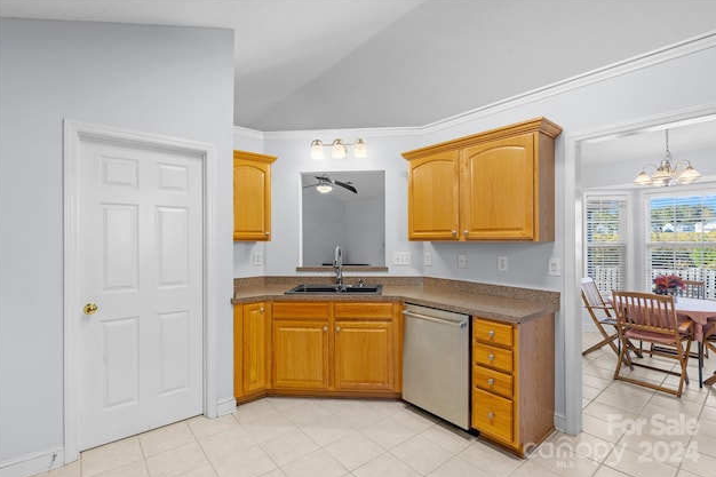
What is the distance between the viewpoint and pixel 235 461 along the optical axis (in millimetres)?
2129

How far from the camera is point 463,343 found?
2.40m

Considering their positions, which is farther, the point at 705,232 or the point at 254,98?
the point at 705,232

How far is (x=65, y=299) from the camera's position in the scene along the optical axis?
82.3 inches

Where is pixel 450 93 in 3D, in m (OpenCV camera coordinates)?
(0.77, -1.21, 3.00)

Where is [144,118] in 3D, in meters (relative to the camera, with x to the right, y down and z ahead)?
(-1.39, -0.78, 2.35)

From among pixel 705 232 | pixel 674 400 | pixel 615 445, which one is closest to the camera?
pixel 615 445

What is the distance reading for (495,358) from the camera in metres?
2.24

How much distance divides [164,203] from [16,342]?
1.10 metres

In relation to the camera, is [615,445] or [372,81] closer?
[615,445]

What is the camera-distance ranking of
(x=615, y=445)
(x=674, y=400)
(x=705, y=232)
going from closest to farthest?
(x=615, y=445)
(x=674, y=400)
(x=705, y=232)

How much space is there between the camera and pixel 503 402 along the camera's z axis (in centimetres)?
219

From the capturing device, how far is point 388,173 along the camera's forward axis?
3537mm

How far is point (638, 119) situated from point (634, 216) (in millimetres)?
3708

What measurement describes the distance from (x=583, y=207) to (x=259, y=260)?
4626mm

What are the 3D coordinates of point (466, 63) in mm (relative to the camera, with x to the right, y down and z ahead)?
(812, -1316, 2702)

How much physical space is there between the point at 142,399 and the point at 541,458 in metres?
2.58

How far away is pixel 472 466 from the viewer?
82.4 inches

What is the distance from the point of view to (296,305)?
2.88 metres

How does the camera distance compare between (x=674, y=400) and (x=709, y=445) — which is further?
(x=674, y=400)

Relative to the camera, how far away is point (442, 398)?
8.28 ft

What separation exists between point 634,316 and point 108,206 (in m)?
4.43

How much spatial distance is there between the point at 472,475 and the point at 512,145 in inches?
80.5
